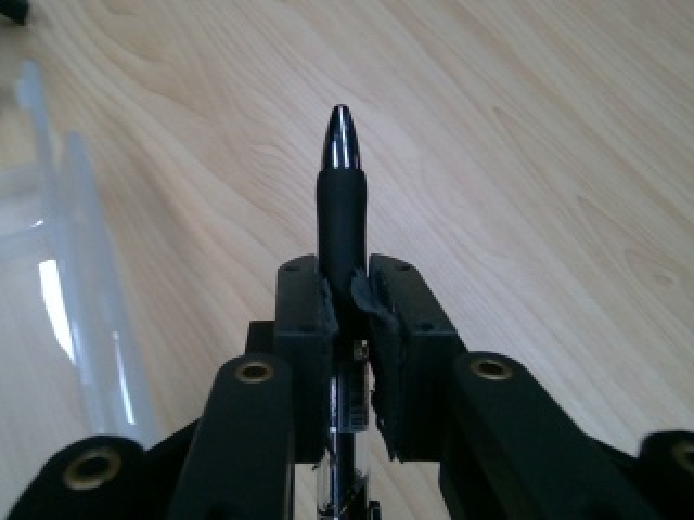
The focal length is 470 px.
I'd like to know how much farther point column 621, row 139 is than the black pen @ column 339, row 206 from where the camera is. 21.2 cm
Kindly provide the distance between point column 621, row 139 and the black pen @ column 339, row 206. 27.9 cm
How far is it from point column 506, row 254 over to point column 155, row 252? 19.6 cm
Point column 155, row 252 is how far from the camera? 25.5 cm
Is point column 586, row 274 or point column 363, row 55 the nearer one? point column 586, row 274
